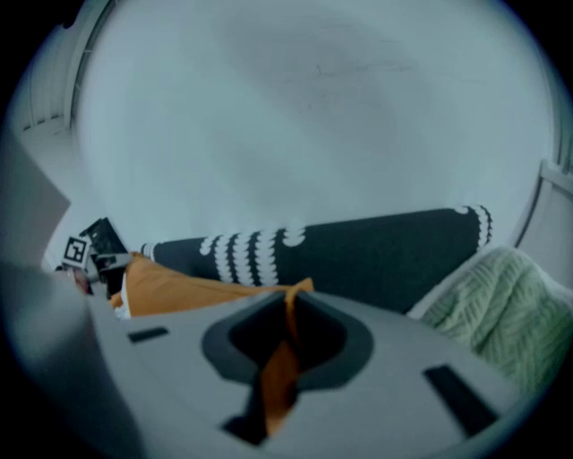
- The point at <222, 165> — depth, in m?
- 0.276 m
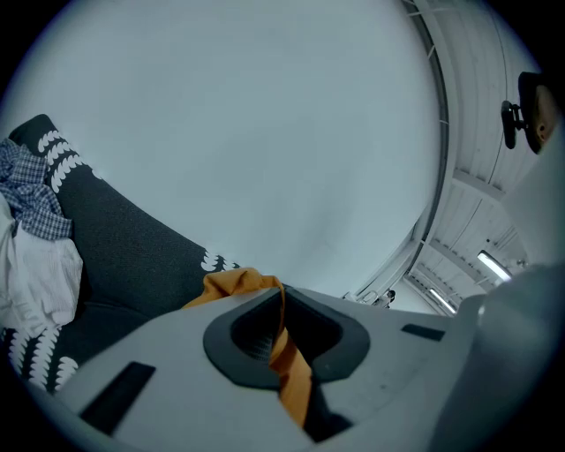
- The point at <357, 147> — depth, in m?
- 0.424 m
